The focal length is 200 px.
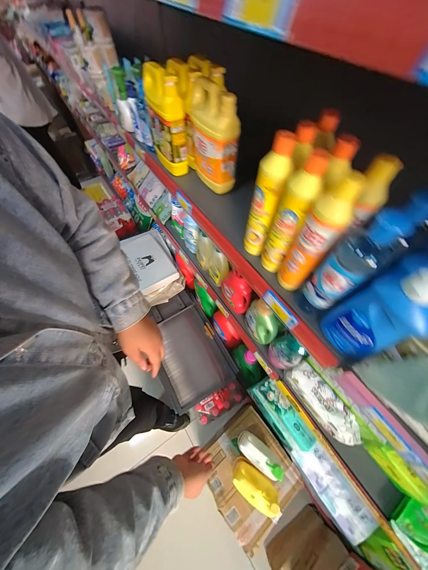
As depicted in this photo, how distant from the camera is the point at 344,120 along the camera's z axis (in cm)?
31.0

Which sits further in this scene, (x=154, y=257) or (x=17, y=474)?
(x=154, y=257)

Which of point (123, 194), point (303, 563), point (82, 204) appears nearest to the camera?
point (82, 204)

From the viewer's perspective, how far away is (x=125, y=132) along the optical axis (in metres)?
0.781

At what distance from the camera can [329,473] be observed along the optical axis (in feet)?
2.365

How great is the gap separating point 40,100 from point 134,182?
0.585 m

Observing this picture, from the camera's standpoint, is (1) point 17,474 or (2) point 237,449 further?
(2) point 237,449

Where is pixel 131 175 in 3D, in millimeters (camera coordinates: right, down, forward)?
(-511, -680, 1230)

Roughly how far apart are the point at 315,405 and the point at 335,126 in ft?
2.179

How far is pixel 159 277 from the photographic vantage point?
1.117 metres

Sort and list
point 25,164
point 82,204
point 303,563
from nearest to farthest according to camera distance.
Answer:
point 25,164 → point 82,204 → point 303,563

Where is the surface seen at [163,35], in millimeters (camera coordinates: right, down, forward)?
(-219, -1093, 872)

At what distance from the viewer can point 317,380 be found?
23.70 inches

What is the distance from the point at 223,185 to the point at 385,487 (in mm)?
986

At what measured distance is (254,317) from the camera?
66.0 centimetres

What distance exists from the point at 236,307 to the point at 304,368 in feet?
1.014

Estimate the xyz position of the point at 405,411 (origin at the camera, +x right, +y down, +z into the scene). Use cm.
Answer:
(25.7, 16.9, 26.6)

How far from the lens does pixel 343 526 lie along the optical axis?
66.7 cm

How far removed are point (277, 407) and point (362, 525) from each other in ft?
1.391

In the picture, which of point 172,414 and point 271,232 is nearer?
point 271,232

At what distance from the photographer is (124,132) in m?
0.786

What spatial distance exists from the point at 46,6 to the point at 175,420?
3149mm

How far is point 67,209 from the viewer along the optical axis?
28.7 cm
